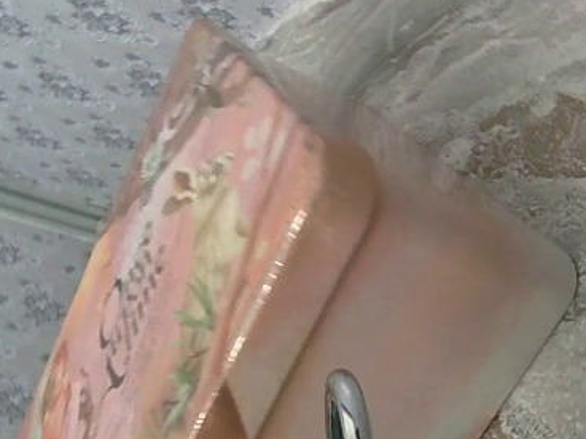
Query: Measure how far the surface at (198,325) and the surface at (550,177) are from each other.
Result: 0.112 meters
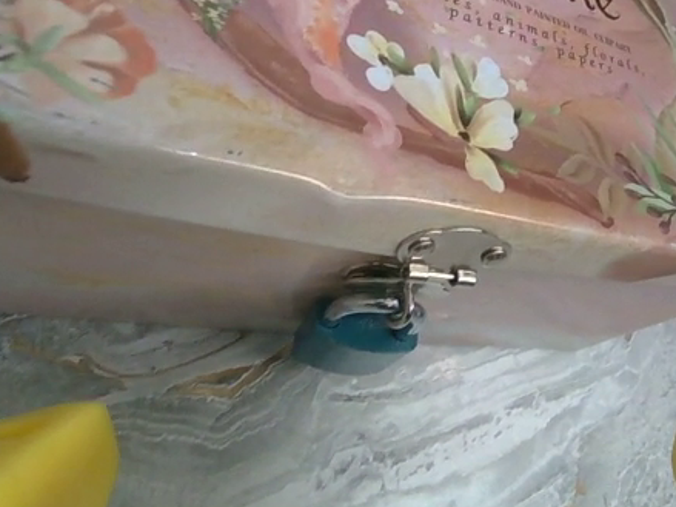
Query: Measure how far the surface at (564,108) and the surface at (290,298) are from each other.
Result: 0.073 meters
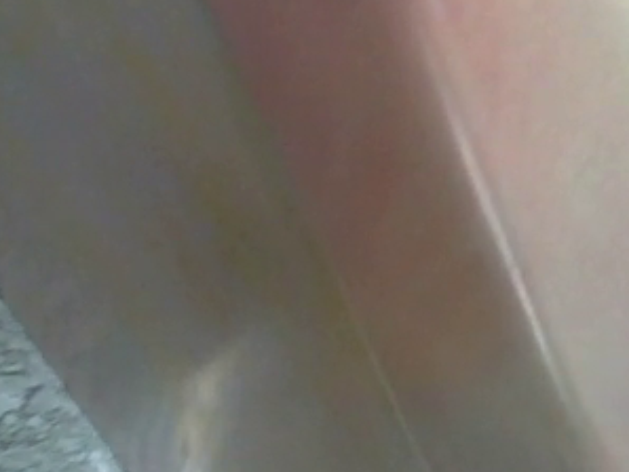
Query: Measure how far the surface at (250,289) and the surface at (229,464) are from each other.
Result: 0.032 meters
